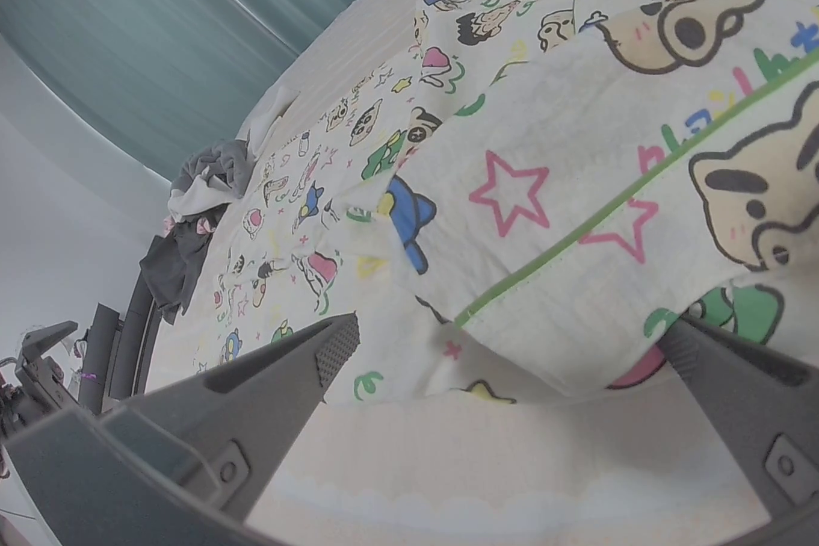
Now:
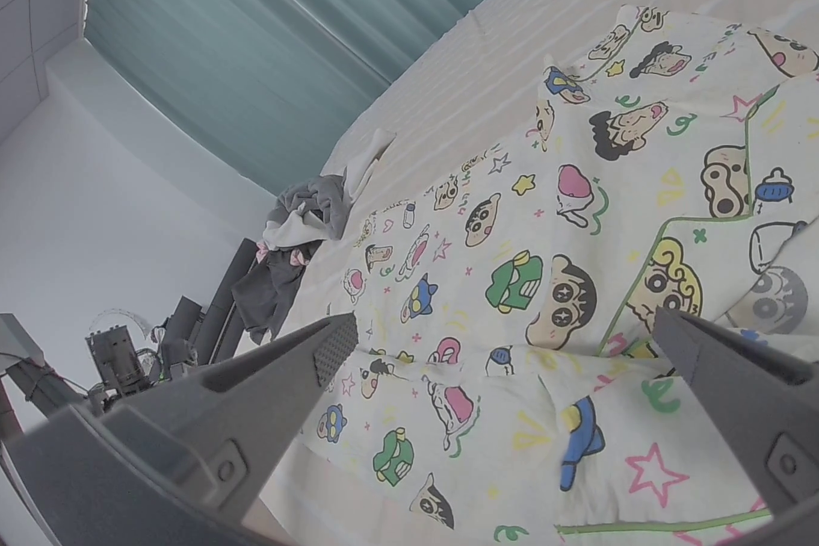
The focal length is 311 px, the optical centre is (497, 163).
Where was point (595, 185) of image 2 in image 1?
[454, 60]
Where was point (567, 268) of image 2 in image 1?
[421, 115]
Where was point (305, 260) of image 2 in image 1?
[211, 227]
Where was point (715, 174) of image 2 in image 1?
[548, 29]
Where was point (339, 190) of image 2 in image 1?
[243, 151]
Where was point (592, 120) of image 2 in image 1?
[459, 20]
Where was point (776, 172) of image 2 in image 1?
[595, 14]
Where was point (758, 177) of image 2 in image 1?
[581, 22]
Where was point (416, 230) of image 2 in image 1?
[309, 154]
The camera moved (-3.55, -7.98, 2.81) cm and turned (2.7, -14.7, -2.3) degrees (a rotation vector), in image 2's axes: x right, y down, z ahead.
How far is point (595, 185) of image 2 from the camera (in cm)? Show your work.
Match in image 1: (454, 60)
Lens distortion: small
Corrected for the turn = (454, 60) rotated by (-2.7, 14.7, 2.3) degrees = (538, 76)
Parallax in y = 76 - 185 = -109 px
Pixels from centre = 76 - 163 = -87 px
Depth = (focal length × move down - pixels from centre × move ahead) / parallax = (311 × (-7.98) - (-87) × 2.81) / (-109) = (-2481.78 - (-244.47)) / (-109) = -2237.31 / (-109) = 20.5 cm
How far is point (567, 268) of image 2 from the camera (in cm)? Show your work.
Match in image 1: (421, 115)
Lens distortion: small
Corrected for the turn = (421, 115) rotated by (-2.7, 14.7, 2.3) degrees = (504, 130)
Parallax in y = 130 - 268 = -138 px
Pixels from centre = 130 - 163 = -33 px
Depth = (focal length × move down - pixels from centre × move ahead) / parallax = (311 × (-7.98) - (-33) × 2.81) / (-138) = (-2481.78 - (-92.73)) / (-138) = -2389.05 / (-138) = 17.3 cm
